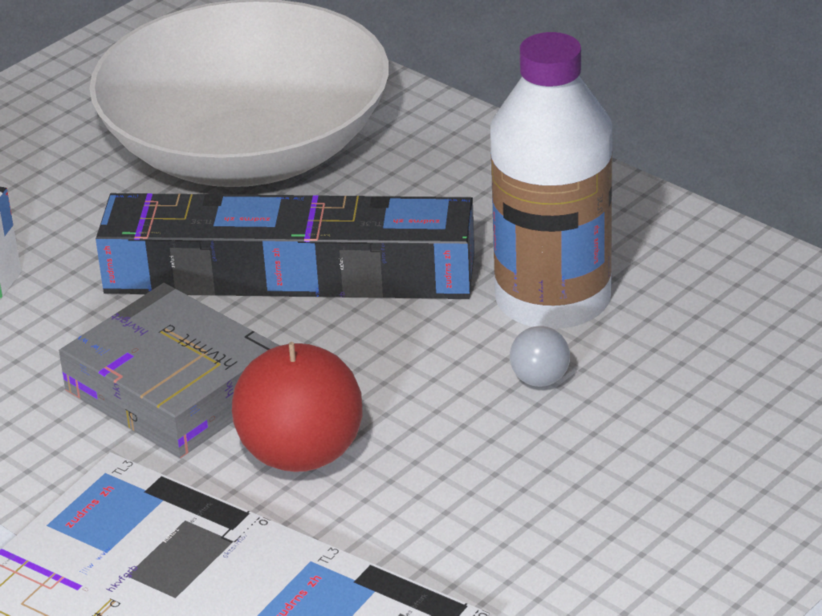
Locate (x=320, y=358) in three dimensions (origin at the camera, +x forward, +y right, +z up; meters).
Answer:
(1.172, -0.043, -0.024)

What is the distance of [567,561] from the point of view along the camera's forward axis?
1.135 m

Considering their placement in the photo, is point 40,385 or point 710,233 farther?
point 710,233

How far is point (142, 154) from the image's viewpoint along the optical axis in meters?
1.354

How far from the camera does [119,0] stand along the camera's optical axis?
340.6cm

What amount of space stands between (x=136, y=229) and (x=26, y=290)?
0.074m

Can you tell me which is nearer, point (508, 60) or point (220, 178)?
point (220, 178)

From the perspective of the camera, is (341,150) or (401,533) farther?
(341,150)

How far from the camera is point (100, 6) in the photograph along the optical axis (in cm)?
339.6

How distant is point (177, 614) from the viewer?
1103 millimetres

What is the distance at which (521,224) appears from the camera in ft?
4.071

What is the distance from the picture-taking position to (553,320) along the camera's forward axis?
4.172ft

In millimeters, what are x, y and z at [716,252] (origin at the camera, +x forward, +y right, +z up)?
(1322, 164, 30)

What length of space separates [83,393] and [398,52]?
2.064 meters

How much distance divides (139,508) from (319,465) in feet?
0.287

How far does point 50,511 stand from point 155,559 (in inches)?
2.49

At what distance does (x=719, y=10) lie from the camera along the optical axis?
10.870 feet

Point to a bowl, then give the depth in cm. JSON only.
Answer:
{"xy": [240, 90], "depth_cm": 146.0}

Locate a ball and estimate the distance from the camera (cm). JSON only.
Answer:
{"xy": [539, 356], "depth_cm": 121.8}
